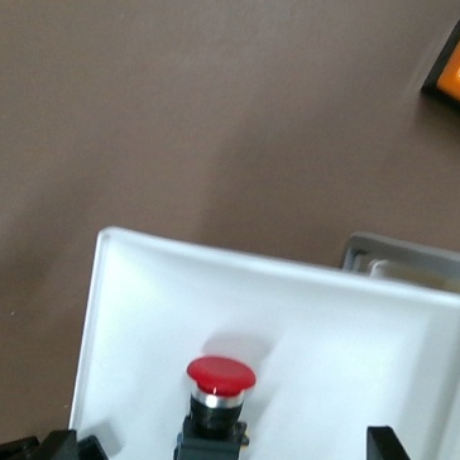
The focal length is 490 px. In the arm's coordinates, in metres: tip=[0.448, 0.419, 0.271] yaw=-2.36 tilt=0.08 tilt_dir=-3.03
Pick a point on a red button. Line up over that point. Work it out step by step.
Red button: at (219, 375)
Spot straight below the gripper: (220, 340)
Offset right in the picture ~ -0.001 m
Offset up in the picture ~ -0.013 m
Picture right, in the arm's axes = (cos(yaw), sin(yaw)) = (cos(-2.36), sin(-2.36)) = (-0.710, -0.704)
Picture up, in the arm's axes = (-sin(yaw), cos(yaw)) = (0.704, -0.710)
Move = offset right * picture right + offset up * picture up = -0.001 * (-0.710, -0.704) + (-0.013) * (0.704, -0.710) = (-0.008, 0.010) m
Goal = tip + move = (0.448, 0.419) + (-0.008, 0.010) = (0.440, 0.429) m
Distance to move = sqrt((-0.008)**2 + 0.010**2) = 0.013 m
Already lined up (within 0.02 m)? 0.013 < 0.02, so yes
